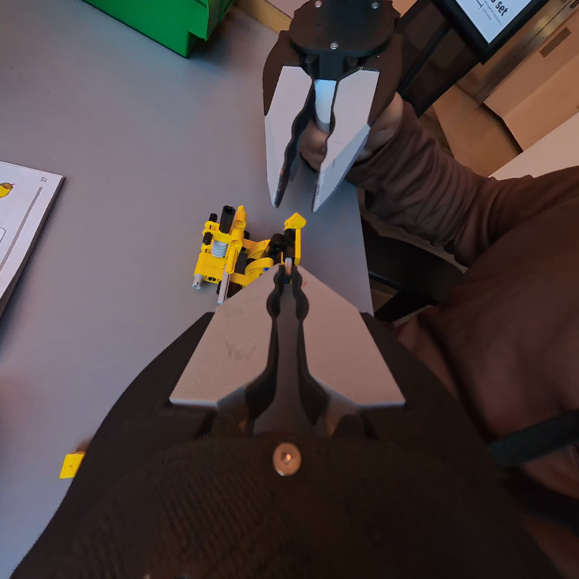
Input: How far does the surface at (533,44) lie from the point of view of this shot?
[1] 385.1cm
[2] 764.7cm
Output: [1] 385.1cm
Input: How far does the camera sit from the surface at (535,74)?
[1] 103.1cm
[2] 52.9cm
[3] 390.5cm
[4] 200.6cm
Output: [3] 390.5cm
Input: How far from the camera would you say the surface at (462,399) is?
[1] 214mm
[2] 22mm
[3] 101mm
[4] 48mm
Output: [1] 214mm
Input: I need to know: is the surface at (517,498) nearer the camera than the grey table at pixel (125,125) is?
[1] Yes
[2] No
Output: [1] Yes
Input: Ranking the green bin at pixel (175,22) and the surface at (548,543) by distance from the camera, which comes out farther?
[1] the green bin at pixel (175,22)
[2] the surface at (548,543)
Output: [1] the green bin at pixel (175,22)
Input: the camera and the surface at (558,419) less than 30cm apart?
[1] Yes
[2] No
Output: [1] Yes
